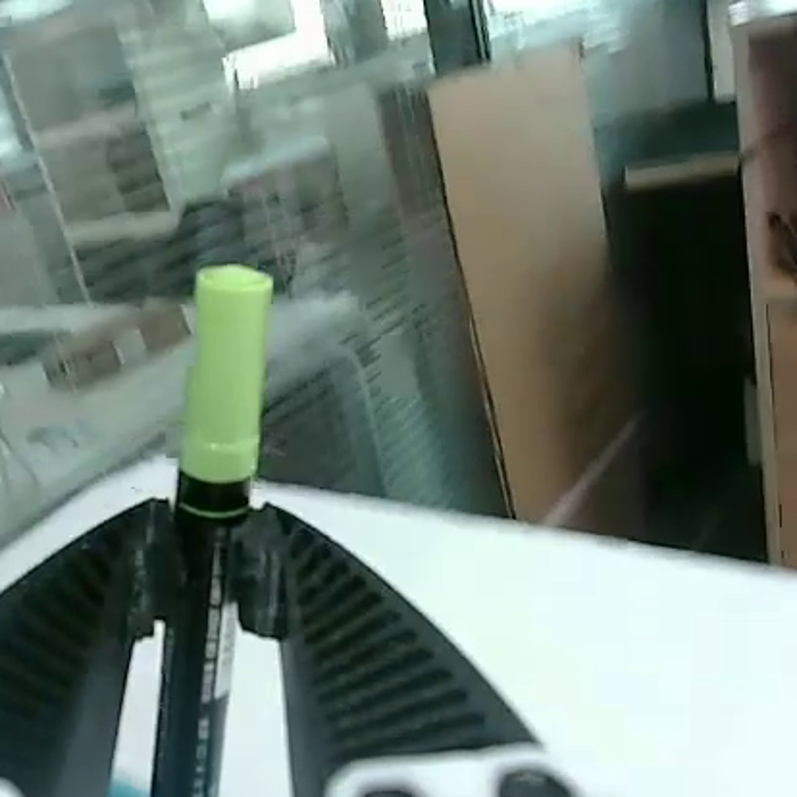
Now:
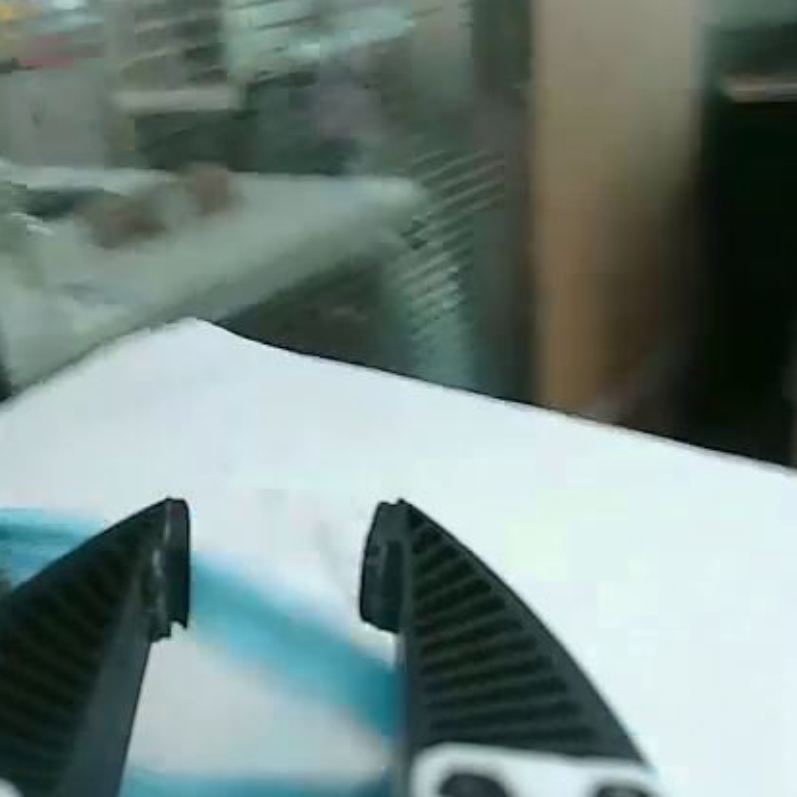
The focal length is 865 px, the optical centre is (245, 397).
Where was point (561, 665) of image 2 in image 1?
on the gripper
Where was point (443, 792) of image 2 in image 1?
on the gripper
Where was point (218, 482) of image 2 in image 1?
hidden
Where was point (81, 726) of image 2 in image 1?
on the gripper
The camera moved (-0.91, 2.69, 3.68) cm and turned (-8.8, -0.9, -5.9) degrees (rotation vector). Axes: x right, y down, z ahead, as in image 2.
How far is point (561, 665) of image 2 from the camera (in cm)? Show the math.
Same point in image 1: it moves with the camera, so can't triangulate
Depth by eye: about 9.8 cm
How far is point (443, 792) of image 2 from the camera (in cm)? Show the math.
Same point in image 1: it moves with the camera, so can't triangulate
Depth by eye: about 7.6 cm
